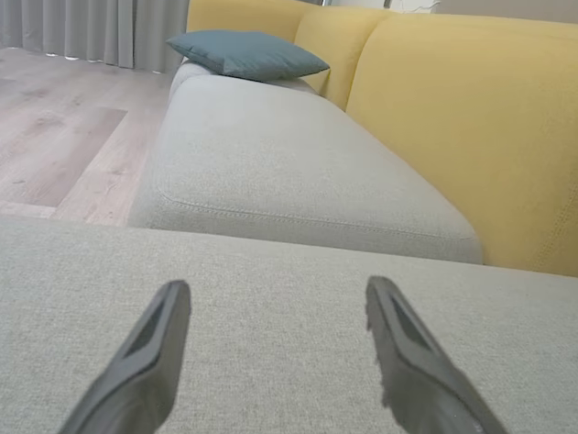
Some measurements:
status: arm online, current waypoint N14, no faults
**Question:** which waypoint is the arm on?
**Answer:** The arm is on waypoint N14.

**Question:** distance camera the blue pillow at (248, 53)
**Answer:** 66.3 inches

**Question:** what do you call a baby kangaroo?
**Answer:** A baby kangaroo is called a joey.

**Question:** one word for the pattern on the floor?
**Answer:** Planks

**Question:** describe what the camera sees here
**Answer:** A gripper's two grey fingers are over a light grey sofa seat with a yellow backrest, with a cushion further along and a wooden floor and grey curtains behind.

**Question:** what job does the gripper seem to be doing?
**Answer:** It isn't clear, but it may be heading for the cushion on the sofa.

